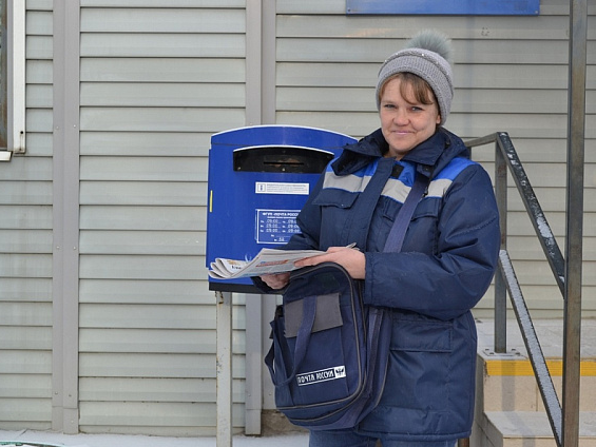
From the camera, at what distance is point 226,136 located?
2.91 metres

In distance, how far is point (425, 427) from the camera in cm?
187

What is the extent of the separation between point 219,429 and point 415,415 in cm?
138

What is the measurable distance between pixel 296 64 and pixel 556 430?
2.43 metres

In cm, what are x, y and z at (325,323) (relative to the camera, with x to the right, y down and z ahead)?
(7, 24, 191)

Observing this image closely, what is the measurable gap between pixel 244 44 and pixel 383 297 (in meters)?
2.58

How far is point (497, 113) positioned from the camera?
4.19 meters

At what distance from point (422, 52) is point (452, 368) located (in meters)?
0.80

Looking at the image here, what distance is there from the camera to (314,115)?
418 cm

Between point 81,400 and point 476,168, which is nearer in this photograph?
point 476,168

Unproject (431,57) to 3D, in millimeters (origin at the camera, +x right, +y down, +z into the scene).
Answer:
(341, -423, 2001)

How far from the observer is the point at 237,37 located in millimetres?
4126

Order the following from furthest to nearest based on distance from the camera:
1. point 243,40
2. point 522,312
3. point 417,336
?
point 243,40, point 522,312, point 417,336

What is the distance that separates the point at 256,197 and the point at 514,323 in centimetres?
178

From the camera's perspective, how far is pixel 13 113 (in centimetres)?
416

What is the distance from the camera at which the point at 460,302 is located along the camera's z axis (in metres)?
1.86

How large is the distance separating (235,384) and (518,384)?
62.8 inches

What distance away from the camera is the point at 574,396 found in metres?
2.14

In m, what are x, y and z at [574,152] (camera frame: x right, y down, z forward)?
(0.74, -0.19, 2.10)

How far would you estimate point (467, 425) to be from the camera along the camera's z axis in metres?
1.93

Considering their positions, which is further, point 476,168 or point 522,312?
point 522,312

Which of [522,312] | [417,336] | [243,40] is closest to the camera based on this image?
[417,336]
